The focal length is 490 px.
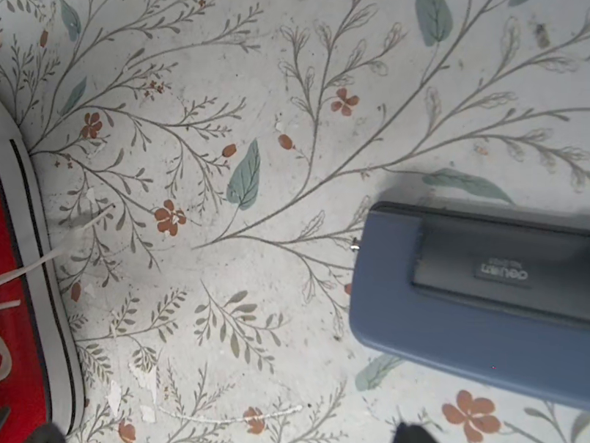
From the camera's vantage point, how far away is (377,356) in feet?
0.757

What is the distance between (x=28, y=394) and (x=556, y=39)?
0.965 ft

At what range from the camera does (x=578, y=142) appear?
7.88 inches

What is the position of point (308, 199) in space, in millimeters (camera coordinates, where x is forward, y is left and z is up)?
(238, -5, 11)

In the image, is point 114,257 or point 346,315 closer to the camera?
point 346,315

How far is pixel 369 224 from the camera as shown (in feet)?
0.660

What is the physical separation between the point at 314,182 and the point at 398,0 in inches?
3.35

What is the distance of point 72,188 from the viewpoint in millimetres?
290

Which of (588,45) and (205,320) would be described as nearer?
(588,45)

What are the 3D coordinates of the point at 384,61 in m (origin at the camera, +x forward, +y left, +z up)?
(0.223, -0.039, 0.067)

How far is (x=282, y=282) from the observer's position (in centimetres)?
24.4

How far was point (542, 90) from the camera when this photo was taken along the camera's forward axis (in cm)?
20.3

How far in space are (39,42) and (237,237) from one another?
184mm

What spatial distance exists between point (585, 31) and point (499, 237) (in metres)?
0.080

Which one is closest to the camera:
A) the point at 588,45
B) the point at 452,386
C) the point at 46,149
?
the point at 588,45

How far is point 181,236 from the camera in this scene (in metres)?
0.264

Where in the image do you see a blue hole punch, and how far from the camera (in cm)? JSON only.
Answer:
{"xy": [528, 322], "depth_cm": 16.5}

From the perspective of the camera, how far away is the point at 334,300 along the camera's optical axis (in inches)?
9.29
